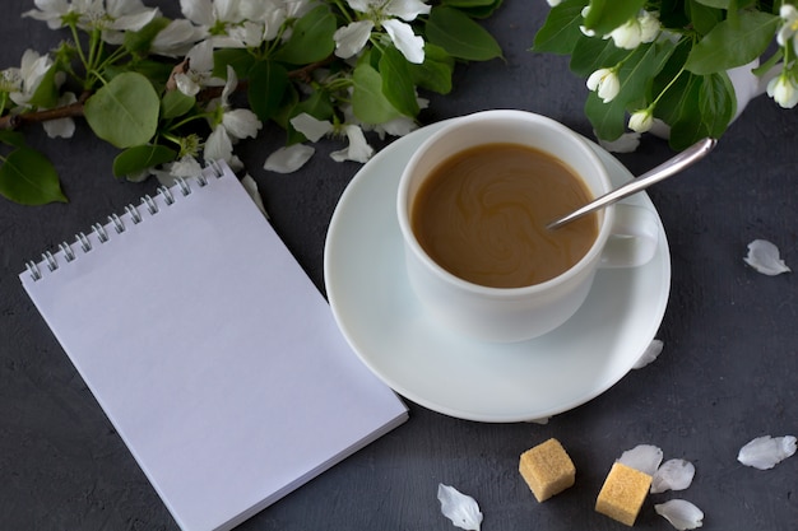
What distance is the brown sugar cube at (547, 469) from the camera at? -> About 67 centimetres.
What's the depth of the white coffee cup in this frame? -> I'd estimate 63 centimetres.
Quick sanity check: the metal teaspoon more than 30 centimetres out from the camera? Yes or no? -> Yes.
Along the viewing direction, how far away is the white saucer? -> About 67 centimetres from the camera.
Along the viewing direction, how far away is the spot at (148, 450)? -> I'd estimate 68 centimetres.
I'm wondering how far the white saucer at (462, 358) is from the brown sugar cube at (547, 469). -> Best guess: 6 centimetres.
how far away is the small white petal fragment at (766, 451) from the camera in this shot -> Roughly 69 centimetres from the viewpoint.
